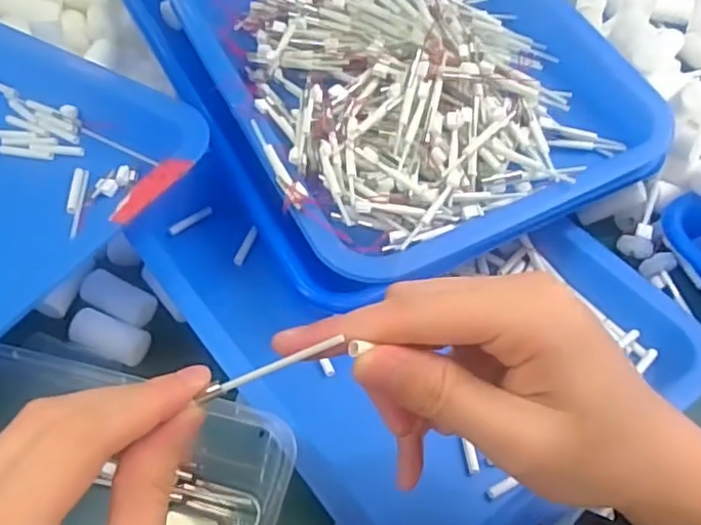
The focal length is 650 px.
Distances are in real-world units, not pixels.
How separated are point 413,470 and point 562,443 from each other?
0.061m

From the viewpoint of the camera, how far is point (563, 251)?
381 mm

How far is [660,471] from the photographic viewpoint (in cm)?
19.8

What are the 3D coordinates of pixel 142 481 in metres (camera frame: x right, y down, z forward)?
(-0.060, 0.064, 0.186)

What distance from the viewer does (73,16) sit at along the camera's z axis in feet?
1.543

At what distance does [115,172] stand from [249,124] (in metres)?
0.078

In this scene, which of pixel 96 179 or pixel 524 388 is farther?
pixel 96 179

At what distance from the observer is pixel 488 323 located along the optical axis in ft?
0.626

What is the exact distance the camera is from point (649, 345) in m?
0.350

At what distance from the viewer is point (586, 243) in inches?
14.92

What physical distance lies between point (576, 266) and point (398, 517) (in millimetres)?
186

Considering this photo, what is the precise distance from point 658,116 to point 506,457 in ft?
0.867

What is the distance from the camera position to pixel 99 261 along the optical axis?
1.297 ft

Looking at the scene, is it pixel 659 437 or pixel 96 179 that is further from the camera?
pixel 96 179

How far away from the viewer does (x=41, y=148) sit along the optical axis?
0.375 meters

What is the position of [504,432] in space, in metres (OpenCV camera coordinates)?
(0.046, 0.051, 0.188)

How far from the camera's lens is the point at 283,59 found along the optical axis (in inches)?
15.87

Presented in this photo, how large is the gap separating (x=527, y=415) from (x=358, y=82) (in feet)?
0.836

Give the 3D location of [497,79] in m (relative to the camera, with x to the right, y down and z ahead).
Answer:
(0.086, -0.106, 0.381)

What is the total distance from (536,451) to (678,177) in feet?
0.935
